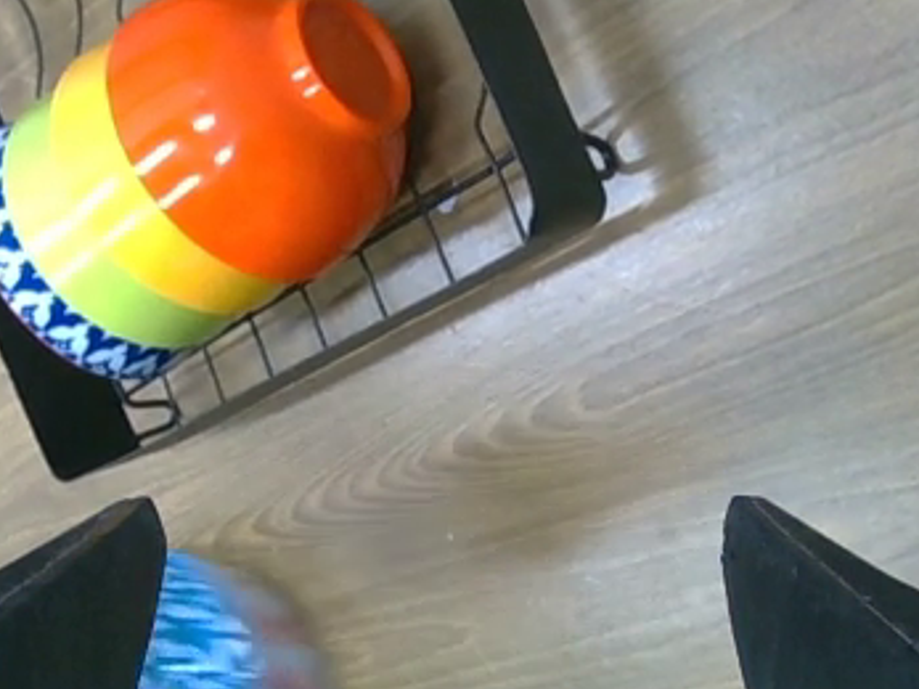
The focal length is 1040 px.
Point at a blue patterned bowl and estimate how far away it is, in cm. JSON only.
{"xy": [46, 314], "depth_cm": 38.0}
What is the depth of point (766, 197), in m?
0.34
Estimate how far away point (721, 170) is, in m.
0.35
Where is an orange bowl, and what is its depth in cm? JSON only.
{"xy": [258, 88], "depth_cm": 32.2}
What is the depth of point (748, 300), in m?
0.35
